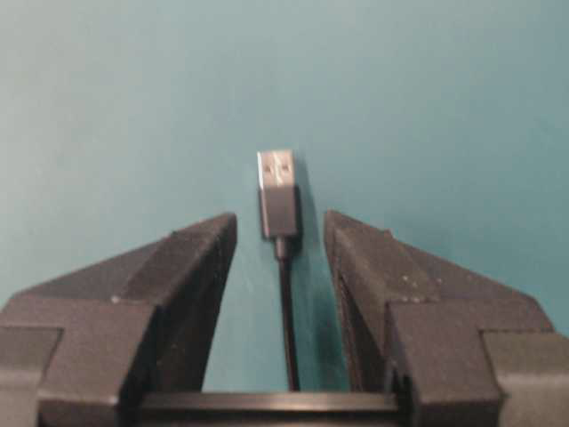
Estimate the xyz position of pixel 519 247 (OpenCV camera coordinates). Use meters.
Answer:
(0.073, 0.008, 0.177)

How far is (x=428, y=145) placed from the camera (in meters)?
0.192

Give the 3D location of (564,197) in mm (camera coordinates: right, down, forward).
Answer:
(88, -8, 180)

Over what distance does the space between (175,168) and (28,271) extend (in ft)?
0.202

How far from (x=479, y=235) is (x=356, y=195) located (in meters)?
0.040

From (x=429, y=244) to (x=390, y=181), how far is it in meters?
0.024

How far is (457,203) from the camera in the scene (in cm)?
18.5

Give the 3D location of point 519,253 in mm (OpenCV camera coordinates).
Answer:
(73, 10, 177)

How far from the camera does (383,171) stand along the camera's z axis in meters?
0.191

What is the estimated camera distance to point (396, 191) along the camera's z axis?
188mm

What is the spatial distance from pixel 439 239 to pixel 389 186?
24 mm

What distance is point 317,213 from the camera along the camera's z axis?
0.190 meters

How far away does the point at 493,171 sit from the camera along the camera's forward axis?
0.186 m

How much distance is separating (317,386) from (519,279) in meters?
0.069

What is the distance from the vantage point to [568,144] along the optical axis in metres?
0.185

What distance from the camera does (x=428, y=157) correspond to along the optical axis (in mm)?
191

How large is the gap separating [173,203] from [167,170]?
0.012 meters

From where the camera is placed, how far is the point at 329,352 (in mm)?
177
